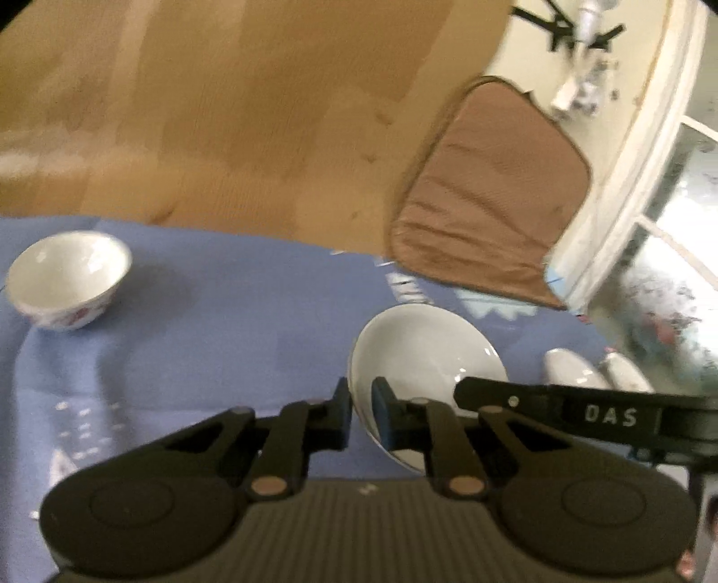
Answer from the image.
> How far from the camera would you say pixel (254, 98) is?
29.7cm.
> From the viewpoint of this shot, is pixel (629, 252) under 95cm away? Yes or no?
Yes.
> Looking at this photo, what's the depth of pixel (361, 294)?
31.5cm.
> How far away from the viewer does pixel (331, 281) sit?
31.2cm.
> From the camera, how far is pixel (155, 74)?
23.5cm.
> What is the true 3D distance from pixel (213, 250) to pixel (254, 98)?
17.7cm.
